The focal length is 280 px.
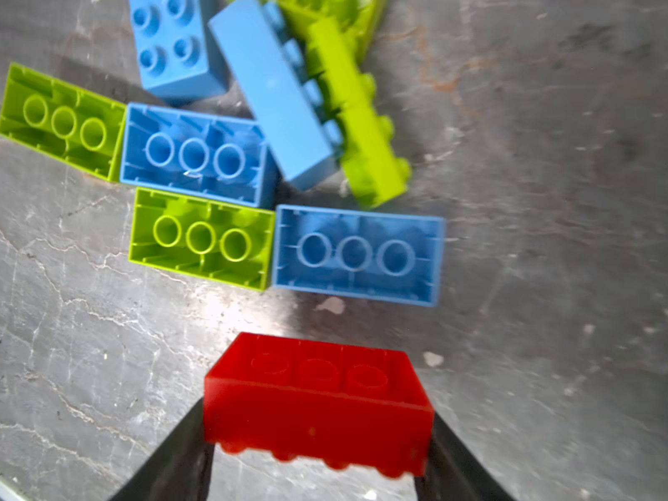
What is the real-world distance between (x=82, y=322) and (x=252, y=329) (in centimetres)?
10.0

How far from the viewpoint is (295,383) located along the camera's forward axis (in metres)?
0.073

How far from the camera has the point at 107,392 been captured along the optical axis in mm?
148

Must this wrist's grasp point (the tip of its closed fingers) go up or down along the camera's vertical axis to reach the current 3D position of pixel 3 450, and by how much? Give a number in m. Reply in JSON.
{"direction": "down", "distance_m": 0.065}

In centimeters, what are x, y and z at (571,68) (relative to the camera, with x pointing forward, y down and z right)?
(12.3, -7.0, 9.7)

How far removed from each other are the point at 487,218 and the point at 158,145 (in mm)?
148

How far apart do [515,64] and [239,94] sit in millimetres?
123

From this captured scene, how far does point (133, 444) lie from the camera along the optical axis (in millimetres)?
149

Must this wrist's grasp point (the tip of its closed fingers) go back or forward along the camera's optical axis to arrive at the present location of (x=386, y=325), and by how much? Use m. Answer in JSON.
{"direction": "forward", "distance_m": 0.041}

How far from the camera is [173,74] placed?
0.377 ft

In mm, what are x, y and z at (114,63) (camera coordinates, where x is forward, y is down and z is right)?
(137, -91, -114)

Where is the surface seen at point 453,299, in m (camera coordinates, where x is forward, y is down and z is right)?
(0.132, 0.021, 0.054)

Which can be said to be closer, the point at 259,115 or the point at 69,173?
the point at 259,115

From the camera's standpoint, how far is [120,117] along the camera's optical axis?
0.393 feet

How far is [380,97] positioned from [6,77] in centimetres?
20.5

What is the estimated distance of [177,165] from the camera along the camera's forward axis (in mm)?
119

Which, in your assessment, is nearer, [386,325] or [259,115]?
[259,115]

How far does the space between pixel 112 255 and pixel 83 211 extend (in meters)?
0.028

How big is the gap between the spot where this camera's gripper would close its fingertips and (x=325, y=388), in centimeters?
2.8

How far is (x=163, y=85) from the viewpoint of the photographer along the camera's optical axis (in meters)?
0.117

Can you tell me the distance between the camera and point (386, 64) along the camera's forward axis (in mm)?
127

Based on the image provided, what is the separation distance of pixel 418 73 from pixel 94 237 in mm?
181

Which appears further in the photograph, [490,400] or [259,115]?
[490,400]

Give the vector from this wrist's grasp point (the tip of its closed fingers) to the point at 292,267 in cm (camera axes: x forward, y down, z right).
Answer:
(2.7, -4.4, -1.1)

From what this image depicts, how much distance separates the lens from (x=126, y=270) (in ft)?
0.468
